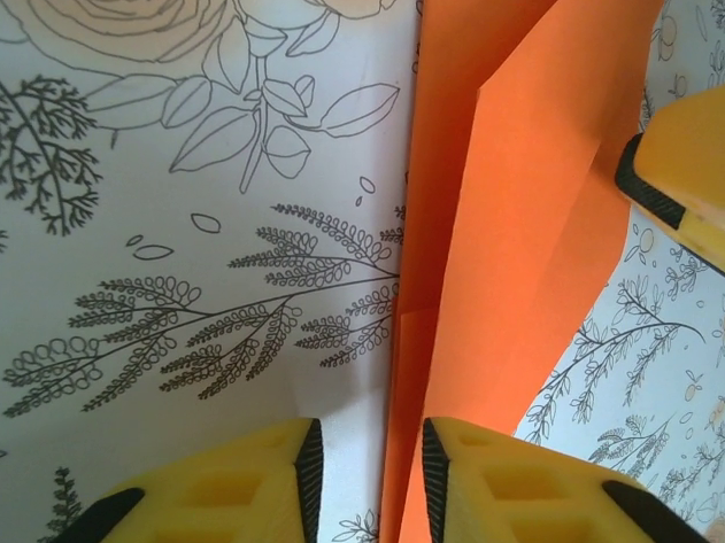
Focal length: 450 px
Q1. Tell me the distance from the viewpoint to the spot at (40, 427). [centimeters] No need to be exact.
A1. 7 centimetres.

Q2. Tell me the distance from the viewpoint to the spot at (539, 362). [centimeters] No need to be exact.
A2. 14 centimetres.

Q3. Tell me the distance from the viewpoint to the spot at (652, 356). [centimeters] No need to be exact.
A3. 18 centimetres.

